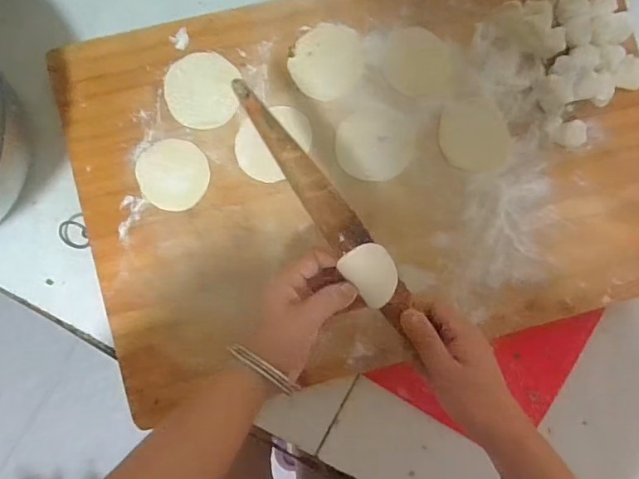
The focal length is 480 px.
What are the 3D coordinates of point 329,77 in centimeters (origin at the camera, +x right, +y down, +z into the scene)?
(1.0, -15.8, 46.8)

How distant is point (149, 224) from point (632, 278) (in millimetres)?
476

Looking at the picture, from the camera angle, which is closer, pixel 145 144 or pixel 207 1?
pixel 145 144

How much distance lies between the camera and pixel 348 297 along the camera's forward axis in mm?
366

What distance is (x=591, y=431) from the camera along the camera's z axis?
498mm

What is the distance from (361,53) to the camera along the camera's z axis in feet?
1.535

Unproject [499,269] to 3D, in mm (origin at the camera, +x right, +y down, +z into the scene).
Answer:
(176, 30, 469)

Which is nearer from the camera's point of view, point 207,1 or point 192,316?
point 192,316

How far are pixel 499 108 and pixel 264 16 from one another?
9.75 inches

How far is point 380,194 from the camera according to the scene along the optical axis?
46.6cm

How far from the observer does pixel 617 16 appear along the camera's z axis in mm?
478

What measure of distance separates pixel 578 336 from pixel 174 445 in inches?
15.67

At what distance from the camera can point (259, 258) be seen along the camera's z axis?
457 mm

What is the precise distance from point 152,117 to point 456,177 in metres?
0.299

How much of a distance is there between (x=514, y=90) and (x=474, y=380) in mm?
292

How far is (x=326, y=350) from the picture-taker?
45.5 centimetres

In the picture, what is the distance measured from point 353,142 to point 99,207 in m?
0.245

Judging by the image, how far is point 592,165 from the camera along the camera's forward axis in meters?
0.480

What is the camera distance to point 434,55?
0.469 metres

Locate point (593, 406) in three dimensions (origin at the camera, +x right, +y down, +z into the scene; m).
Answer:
(0.286, 0.174, 0.501)

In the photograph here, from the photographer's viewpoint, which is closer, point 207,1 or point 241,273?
point 241,273
